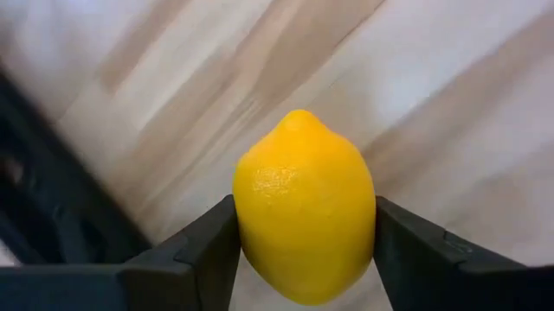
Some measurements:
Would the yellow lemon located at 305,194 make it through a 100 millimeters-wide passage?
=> yep
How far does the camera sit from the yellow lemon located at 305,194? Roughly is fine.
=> The estimated depth of the yellow lemon located at 305,194 from the camera is 8 centimeters.
